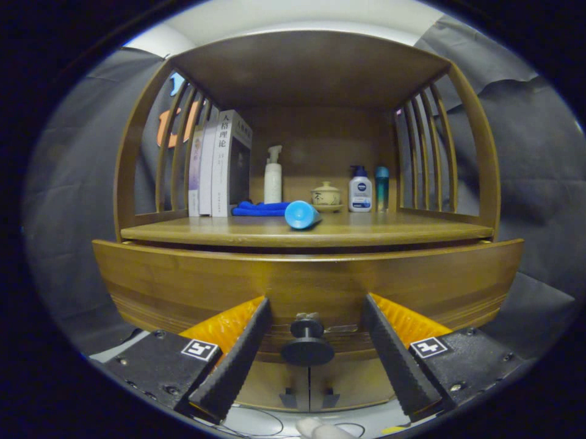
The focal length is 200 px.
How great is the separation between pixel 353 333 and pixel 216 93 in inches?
24.50

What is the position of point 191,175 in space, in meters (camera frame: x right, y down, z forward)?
(-0.223, -0.109, 0.378)

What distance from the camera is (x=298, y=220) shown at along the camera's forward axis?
19.7 centimetres

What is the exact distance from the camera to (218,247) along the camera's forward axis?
7.01 inches

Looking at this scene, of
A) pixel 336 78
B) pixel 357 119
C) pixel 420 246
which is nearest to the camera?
pixel 420 246

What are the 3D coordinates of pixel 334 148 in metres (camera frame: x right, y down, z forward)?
(0.112, -0.230, 0.510)

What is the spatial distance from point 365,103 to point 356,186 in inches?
11.90

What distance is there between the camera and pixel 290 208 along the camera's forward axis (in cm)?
20.0

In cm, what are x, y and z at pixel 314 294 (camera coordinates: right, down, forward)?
(1.6, 6.7, 14.3)

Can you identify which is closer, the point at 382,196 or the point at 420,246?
the point at 420,246

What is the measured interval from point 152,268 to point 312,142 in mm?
507

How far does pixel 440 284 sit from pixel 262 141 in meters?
0.55

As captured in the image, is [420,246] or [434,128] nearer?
[420,246]

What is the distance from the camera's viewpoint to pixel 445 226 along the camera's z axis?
0.20 meters

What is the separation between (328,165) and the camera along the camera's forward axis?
516mm

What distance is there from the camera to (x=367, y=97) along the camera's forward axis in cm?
40.9

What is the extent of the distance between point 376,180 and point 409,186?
95 millimetres

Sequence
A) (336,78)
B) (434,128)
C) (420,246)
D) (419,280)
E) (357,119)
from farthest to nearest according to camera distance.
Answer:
1. (357,119)
2. (336,78)
3. (434,128)
4. (420,246)
5. (419,280)

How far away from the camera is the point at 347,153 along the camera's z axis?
0.51 metres

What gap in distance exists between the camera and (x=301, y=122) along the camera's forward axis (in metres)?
0.51

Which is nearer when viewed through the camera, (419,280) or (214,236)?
(419,280)

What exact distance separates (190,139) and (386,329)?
0.49 m

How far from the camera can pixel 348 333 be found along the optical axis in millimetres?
143
